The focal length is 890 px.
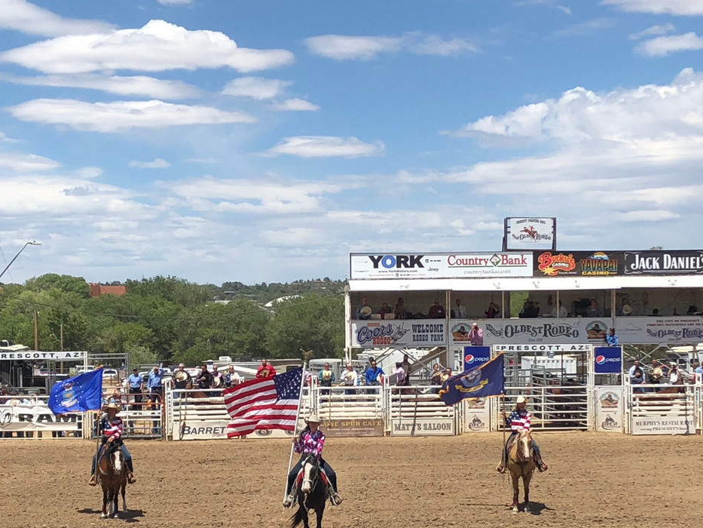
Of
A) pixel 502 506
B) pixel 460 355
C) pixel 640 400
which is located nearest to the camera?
pixel 502 506

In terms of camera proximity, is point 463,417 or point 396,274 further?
point 396,274

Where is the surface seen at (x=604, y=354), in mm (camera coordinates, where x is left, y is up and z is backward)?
(-7278, -2612, -25626)

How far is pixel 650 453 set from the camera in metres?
20.7

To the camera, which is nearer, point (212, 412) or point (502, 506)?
point (502, 506)

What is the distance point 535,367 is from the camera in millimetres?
37018

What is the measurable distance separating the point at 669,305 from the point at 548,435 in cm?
1230

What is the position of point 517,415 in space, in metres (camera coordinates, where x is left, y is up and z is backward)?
(-2.83, -2.58, -15.19)

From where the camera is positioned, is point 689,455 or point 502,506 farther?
point 689,455

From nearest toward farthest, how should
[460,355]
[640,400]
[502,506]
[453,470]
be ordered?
[502,506] → [453,470] → [640,400] → [460,355]

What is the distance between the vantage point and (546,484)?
1702 cm

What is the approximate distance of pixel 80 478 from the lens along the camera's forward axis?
1855 cm

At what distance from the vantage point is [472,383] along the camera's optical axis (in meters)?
19.3

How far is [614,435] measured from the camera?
23.9 meters

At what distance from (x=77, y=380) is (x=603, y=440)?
13.1 metres

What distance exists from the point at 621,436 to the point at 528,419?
383 inches

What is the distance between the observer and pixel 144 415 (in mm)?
24488

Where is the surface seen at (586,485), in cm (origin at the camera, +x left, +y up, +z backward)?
(-446, -419, -1688)

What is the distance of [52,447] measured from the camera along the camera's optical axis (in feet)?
75.9

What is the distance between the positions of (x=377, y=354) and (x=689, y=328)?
61.9ft

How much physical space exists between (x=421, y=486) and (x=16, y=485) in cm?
815

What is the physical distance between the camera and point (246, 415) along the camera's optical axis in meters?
14.3

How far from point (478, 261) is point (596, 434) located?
1011 cm
